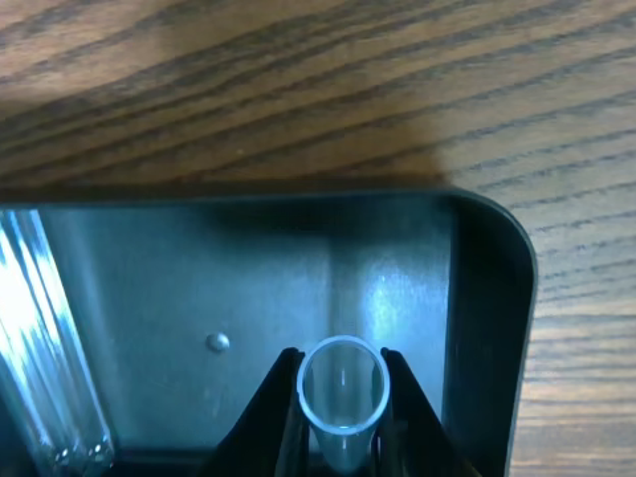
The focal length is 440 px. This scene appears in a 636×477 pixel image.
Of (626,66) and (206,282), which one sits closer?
(626,66)

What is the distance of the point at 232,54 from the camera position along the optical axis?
0.121 m

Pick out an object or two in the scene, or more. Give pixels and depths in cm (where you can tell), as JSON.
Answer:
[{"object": "wooden table", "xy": [317, 107], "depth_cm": 12.4}, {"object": "black tray", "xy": [502, 330]}, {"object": "clear tube", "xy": [345, 424]}]

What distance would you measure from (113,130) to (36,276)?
58 mm

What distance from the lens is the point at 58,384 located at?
0.164 meters

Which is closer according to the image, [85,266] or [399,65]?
[399,65]

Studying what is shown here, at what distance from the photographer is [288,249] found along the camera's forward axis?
0.142m

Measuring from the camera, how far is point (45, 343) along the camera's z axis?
0.157m

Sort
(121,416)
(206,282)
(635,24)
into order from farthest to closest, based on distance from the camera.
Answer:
(121,416)
(206,282)
(635,24)

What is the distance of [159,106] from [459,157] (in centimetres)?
8.8

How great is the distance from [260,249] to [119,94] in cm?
6.1

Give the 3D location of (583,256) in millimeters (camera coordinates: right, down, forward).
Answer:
(84, 6, 132)

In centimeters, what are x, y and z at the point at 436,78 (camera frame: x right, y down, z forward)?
(3.3, -4.5, 12.0)

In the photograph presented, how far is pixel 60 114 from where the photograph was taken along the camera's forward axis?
0.132 metres

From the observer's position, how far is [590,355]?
0.146 meters

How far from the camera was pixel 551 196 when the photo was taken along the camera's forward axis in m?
0.127

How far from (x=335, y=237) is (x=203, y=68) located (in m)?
0.063

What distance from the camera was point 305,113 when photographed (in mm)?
125
